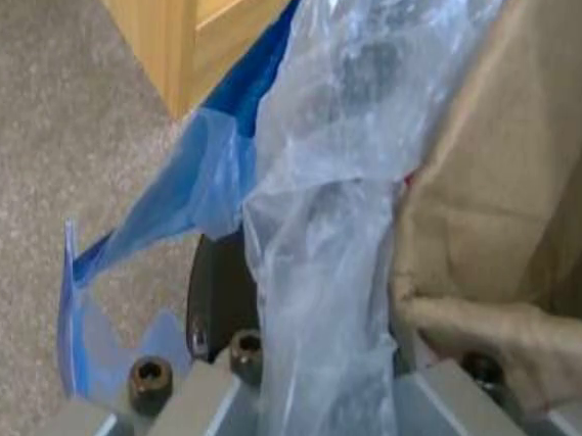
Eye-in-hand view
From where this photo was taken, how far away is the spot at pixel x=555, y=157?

Roughly 0.129 metres

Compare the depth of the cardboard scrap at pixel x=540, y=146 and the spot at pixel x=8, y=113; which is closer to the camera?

The cardboard scrap at pixel x=540, y=146

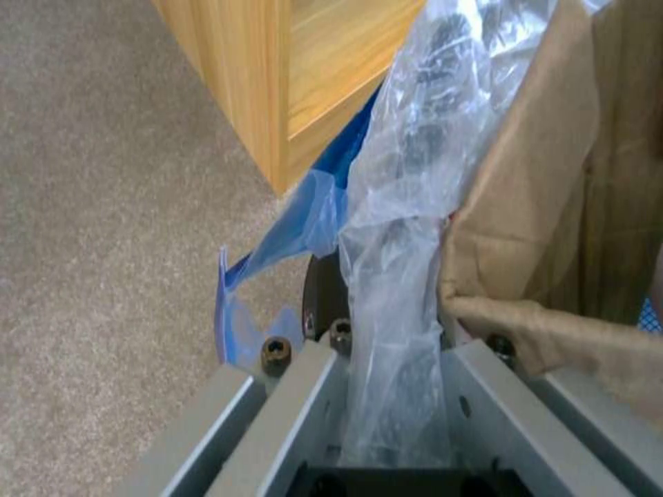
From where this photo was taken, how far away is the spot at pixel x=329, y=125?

Roughly 0.486 metres

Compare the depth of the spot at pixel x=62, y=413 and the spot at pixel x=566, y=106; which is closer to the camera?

The spot at pixel x=566, y=106

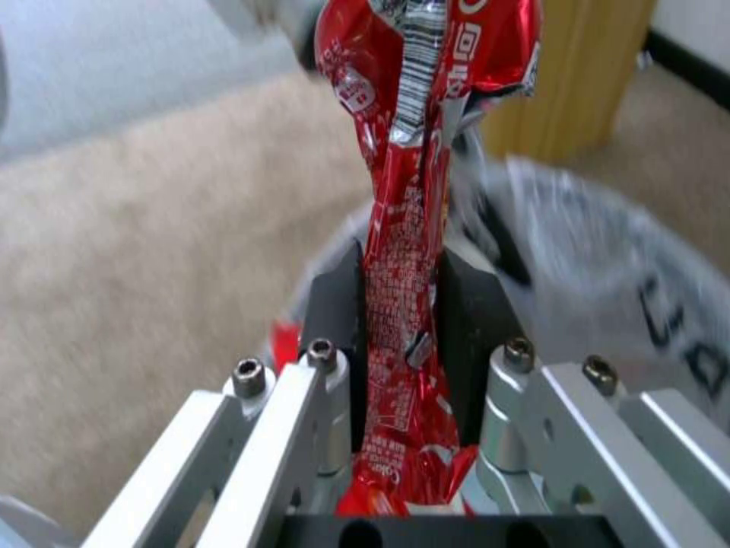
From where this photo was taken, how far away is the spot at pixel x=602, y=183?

Roughly 0.830 metres

